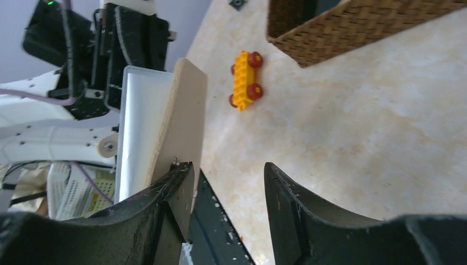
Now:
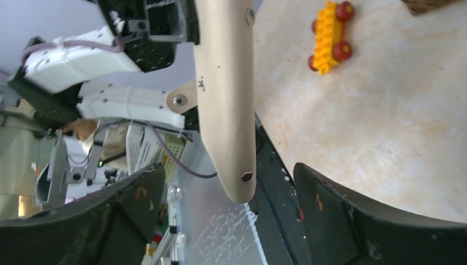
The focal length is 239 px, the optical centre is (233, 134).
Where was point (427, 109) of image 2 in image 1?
[314, 138]
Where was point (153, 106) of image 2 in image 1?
[79, 144]
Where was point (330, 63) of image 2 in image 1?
[246, 101]
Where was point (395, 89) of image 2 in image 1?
[293, 123]
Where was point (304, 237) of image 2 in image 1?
[234, 257]
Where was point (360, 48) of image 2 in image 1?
[268, 90]
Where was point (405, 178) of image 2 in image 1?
hidden
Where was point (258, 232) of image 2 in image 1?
[193, 262]
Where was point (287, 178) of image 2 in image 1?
[217, 205]
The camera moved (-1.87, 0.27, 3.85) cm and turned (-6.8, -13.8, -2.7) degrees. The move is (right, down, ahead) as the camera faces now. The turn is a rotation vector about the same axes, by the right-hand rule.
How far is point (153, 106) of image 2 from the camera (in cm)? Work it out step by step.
Match in image 1: (79, 144)
Lens distortion: small
Without the rotation = (79, 144) rotated by (6.8, 13.8, 2.7) degrees = (151, 111)
Parallax in y = 111 - 106 = 5 px, too small to triangulate
Estimated depth ~ 45.2 cm
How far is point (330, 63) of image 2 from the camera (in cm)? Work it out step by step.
Match in image 1: (246, 101)
Lens distortion: small
Without the rotation = (246, 101) rotated by (6.8, 13.8, 2.7) degrees = (309, 71)
Parallax in x = 309 - 330 = -21 px
Pixels from centre = 309 - 233 = 76 px
Depth = (focal length * move right - pixels from centre * move ahead) / parallax = (239 * (-1.87) - 76 * 3.85) / (-21) = (-446.93 - 292.6) / (-21) = -739.53 / (-21) = 35.2 cm
